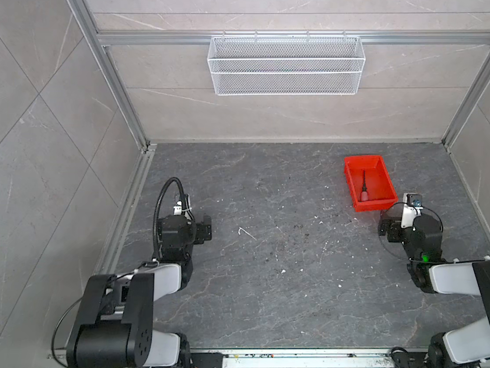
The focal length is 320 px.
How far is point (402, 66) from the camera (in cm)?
103.7
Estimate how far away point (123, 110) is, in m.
1.113
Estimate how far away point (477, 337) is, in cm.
55.8
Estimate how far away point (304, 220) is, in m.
1.015
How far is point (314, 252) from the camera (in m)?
0.946
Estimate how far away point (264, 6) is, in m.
0.881
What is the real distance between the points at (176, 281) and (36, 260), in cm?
36.6
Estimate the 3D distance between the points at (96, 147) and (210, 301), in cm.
57.0
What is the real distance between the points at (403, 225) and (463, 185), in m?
0.479
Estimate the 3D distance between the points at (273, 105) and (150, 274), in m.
0.785
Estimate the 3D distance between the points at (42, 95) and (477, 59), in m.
1.220
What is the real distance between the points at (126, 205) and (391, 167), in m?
0.942
